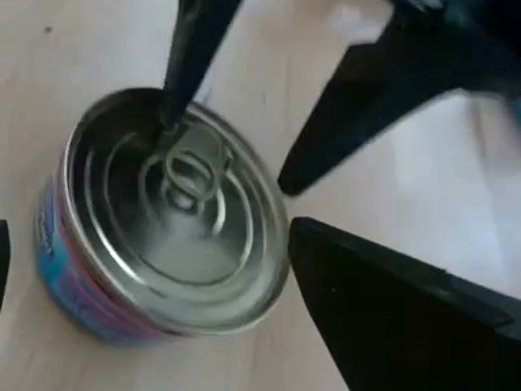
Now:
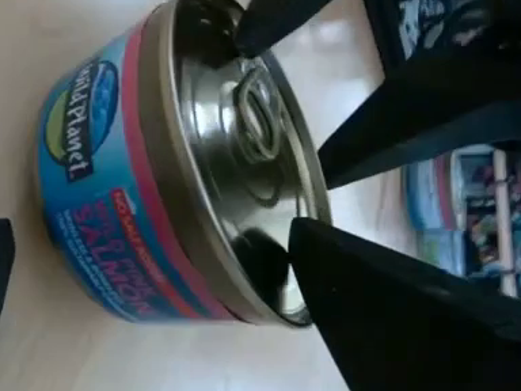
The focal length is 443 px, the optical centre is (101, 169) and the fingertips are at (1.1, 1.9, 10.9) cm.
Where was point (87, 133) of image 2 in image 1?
[47, 229]
